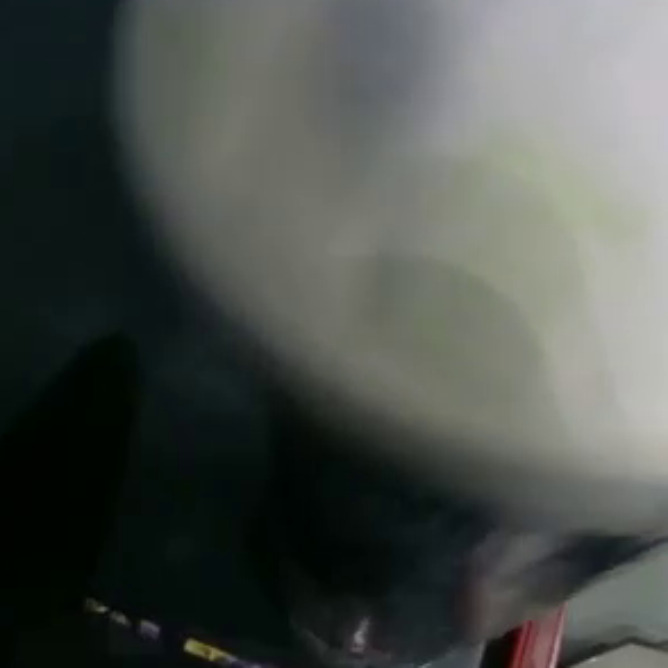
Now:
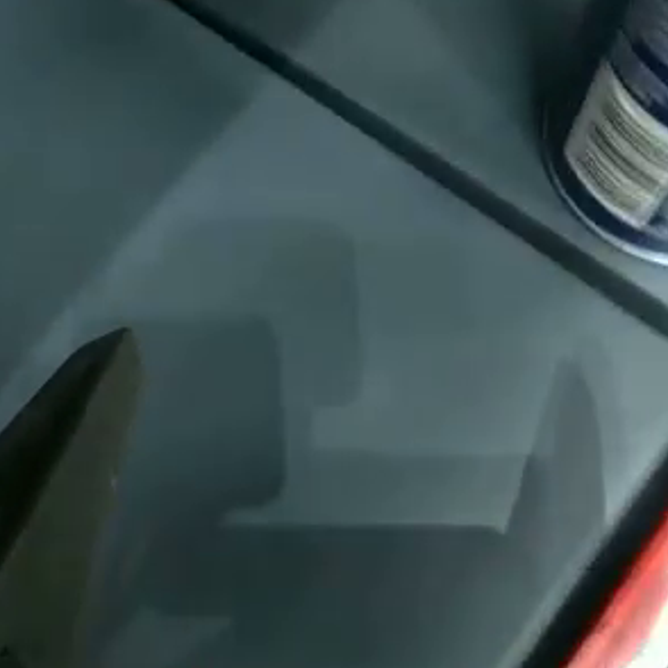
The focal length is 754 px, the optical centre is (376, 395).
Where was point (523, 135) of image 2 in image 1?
[259, 592]
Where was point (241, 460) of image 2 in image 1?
out of view
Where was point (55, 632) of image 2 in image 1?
on the gripper
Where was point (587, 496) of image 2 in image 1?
out of view
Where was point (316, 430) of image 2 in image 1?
out of view
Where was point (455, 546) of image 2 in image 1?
out of view
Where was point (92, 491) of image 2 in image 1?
on the gripper
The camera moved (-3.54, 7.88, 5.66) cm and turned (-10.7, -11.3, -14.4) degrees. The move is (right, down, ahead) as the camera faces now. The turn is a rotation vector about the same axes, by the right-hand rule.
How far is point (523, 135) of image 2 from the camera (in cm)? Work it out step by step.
In image 1: (259, 592)
Lens distortion: small
Corrected for the turn = (259, 592) rotated by (10.7, 11.3, 14.4) degrees = (383, 431)
Parallax in y = 431 − 135 = 296 px
Pixels from centre = 431 − 395 = 36 px
Depth = (focal length × move down − pixels from centre × move ahead) / parallax = (754 × 7.88 − 36 × 5.66) / 296 = (5941.52 − 203.76) / 296 = 5737.76 / 296 = 19.4 cm
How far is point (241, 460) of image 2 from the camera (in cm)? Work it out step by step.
In image 1: out of view, so can't triangulate
Estimated depth ≈ 17.4 cm
